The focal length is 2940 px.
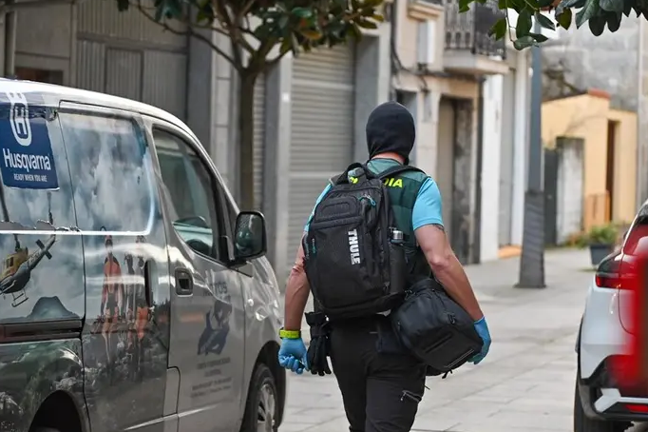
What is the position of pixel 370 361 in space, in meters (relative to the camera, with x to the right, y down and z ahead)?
(0.17, 0.54, 11.05)

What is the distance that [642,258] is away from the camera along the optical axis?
3.65 metres

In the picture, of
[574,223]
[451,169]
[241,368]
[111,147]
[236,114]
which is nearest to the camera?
[111,147]

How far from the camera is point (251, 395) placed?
15.5 metres

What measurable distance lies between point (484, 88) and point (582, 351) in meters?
40.6

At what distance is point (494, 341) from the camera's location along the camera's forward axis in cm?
3217

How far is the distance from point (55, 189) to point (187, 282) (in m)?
2.29

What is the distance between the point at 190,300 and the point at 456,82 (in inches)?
1587

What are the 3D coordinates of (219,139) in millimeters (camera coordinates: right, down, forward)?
(-1321, -962, 37044)

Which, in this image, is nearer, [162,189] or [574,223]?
[162,189]

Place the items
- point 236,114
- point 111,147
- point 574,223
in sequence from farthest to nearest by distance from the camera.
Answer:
point 574,223
point 236,114
point 111,147

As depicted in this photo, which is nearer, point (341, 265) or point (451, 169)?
point (341, 265)

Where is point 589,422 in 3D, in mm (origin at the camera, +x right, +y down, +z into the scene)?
(1563, 1211, 17314)

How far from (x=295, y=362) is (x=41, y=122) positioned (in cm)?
137

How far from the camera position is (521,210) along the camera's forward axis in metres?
63.1

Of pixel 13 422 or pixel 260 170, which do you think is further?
pixel 260 170

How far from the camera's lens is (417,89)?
165 ft

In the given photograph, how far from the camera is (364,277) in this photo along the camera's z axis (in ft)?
35.0

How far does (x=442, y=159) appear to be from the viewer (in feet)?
181

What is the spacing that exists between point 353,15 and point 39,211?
16.3 meters

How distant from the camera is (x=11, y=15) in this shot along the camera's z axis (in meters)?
27.9

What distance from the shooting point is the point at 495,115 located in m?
58.9

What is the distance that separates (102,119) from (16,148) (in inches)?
65.7
